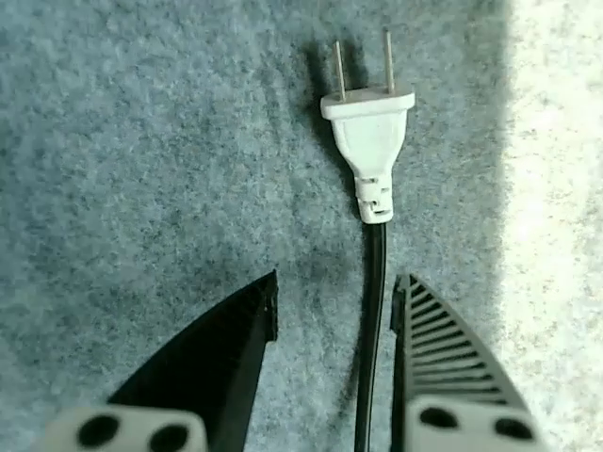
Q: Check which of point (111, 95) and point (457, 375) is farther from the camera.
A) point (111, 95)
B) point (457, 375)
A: A)
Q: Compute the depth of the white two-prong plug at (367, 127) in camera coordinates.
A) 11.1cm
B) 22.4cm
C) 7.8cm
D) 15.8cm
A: A)
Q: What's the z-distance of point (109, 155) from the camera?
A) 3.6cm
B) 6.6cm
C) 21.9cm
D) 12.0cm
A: D)
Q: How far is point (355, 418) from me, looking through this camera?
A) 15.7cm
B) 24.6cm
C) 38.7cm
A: A)
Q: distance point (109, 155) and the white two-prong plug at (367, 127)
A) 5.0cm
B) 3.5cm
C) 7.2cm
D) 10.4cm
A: C)
